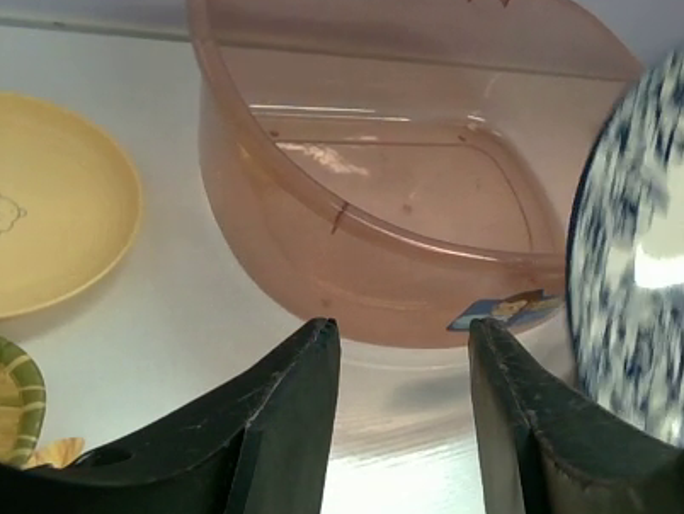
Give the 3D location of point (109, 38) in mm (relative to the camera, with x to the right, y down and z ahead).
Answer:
(-211, -201, 641)

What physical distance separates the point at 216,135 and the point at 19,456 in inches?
8.53

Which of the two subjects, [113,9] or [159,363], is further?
[113,9]

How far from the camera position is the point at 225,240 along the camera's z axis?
0.54 meters

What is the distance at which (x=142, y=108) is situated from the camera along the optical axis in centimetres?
60.0

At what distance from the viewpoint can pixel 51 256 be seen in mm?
482

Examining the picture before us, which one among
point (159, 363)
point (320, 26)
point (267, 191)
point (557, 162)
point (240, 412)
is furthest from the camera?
point (557, 162)

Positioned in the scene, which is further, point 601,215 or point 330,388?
point 601,215

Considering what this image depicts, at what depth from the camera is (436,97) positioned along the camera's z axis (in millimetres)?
705

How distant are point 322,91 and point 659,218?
1.488 ft

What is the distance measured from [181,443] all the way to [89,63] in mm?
599

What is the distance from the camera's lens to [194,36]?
0.43 metres

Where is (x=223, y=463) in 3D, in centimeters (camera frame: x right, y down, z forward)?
(-1.3, 2.2, 7.4)

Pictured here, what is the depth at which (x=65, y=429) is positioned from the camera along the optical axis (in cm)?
41.8

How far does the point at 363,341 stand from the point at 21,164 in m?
0.28

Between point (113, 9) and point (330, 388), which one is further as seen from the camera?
point (113, 9)

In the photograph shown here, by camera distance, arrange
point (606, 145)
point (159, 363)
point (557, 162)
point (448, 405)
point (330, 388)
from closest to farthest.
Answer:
point (330, 388) < point (606, 145) < point (159, 363) < point (448, 405) < point (557, 162)

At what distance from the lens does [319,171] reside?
1.987 feet

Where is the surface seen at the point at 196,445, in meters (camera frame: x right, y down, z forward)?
(-0.017, 0.022, 0.081)

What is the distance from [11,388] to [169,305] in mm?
118

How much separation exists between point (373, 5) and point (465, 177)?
187 mm

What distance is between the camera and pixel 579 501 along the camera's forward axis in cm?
4.3

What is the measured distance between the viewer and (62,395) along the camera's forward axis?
43.1cm
